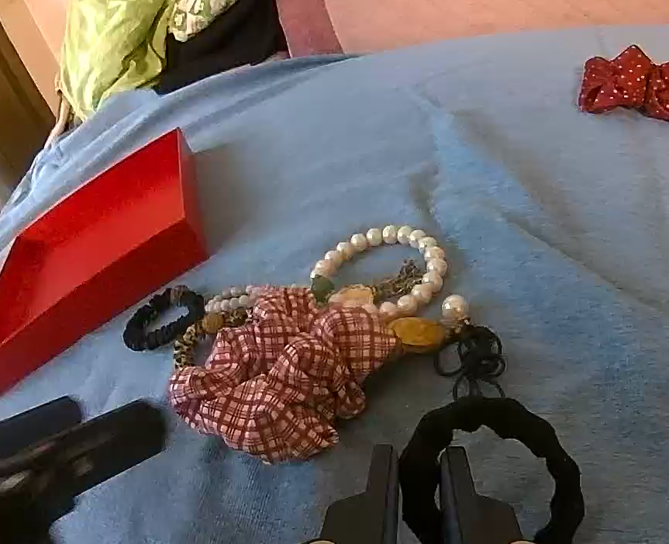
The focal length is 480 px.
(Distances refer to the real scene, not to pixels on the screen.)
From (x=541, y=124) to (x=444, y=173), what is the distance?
3.28 inches

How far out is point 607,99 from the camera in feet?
0.865

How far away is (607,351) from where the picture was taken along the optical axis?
6.16 inches

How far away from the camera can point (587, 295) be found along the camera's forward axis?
18.1 cm

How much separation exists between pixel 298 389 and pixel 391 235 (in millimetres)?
118

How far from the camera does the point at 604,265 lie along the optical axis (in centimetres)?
19.0

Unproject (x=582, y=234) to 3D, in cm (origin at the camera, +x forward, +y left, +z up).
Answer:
(20.9, -11.9, 2.1)

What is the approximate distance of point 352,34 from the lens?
604 millimetres

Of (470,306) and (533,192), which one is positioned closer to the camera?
(470,306)

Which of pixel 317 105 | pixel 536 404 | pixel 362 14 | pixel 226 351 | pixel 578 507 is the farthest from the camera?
pixel 362 14

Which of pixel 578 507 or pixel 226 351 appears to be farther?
pixel 226 351

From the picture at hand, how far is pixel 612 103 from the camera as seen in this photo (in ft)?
0.866

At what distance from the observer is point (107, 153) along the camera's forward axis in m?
0.614

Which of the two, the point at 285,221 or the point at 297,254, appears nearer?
the point at 297,254

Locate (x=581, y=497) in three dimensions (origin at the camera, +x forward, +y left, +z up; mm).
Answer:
(112, -70, -64)

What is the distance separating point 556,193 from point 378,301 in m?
0.116

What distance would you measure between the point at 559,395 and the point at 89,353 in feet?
0.965

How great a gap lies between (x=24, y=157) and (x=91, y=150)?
693 millimetres

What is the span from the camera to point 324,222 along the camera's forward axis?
0.980ft

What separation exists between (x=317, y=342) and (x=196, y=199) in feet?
0.865

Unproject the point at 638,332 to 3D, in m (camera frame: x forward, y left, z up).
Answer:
(0.157, -0.117, -0.021)

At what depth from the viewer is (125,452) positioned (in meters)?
0.133

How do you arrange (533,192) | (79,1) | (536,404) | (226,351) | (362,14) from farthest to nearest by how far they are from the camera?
(79,1), (362,14), (533,192), (226,351), (536,404)
